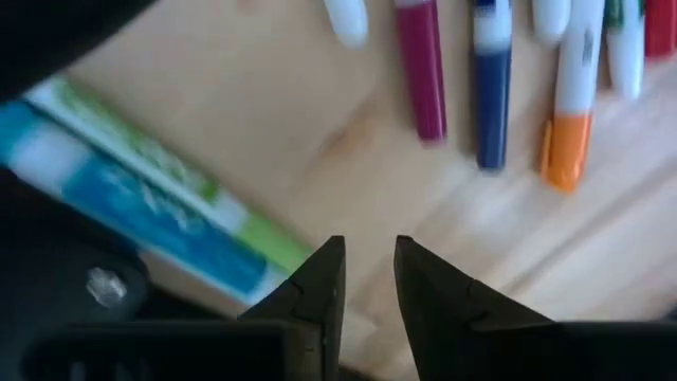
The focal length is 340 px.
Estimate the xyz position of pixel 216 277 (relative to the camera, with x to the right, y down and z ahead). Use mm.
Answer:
(-43, 29, 117)

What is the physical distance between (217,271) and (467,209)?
0.105 metres

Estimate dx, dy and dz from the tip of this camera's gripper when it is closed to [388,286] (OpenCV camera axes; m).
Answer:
(0.013, 0.025, 0.054)

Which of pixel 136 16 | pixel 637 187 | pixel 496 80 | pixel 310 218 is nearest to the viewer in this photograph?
pixel 136 16

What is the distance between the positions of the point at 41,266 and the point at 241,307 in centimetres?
7.4

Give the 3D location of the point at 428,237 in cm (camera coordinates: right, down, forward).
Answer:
(3.9, 2.0, 15.3)

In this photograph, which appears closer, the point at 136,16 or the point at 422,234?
the point at 136,16

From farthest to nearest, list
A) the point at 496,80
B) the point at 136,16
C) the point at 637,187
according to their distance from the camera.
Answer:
1. the point at 637,187
2. the point at 496,80
3. the point at 136,16

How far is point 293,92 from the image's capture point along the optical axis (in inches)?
4.25

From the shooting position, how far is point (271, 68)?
10.3cm

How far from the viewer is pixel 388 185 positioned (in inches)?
5.28

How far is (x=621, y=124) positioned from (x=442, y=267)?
0.123 metres

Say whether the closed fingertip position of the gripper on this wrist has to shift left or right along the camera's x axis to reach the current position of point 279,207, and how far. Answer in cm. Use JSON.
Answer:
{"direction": "left", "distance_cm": 3.3}

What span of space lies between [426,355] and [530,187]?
0.345 feet

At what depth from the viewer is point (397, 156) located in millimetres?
128

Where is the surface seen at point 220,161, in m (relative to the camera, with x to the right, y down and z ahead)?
(-0.040, -0.011, 0.114)

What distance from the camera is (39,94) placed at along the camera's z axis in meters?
0.088

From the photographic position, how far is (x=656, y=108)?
144 millimetres

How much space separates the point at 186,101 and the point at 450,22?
8.5 cm

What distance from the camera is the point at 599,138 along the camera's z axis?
0.478ft

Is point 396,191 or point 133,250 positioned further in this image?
point 396,191

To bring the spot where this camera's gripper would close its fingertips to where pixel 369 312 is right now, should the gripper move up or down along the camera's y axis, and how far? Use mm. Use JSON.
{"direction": "down", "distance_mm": 40}

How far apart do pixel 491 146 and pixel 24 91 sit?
143 millimetres

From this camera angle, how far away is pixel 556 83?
12.4cm

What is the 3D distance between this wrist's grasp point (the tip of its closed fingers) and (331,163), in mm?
36

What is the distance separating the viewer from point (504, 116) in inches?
4.72
